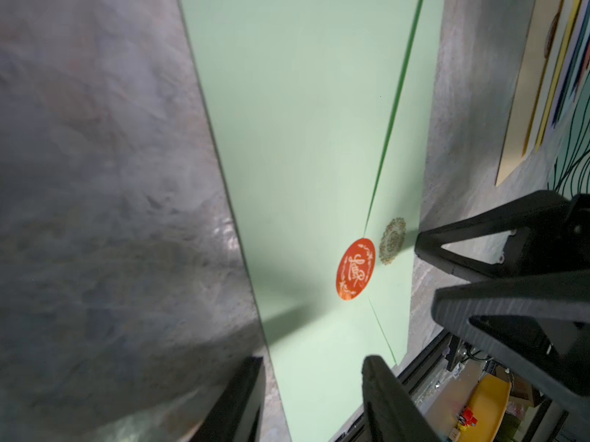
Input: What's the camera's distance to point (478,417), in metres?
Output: Around 0.581 m.
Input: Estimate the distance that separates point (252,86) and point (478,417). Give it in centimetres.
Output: Around 85.6 cm.
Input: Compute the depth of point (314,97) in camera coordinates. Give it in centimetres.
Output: Around 7.9 cm.
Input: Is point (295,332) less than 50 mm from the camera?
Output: No.
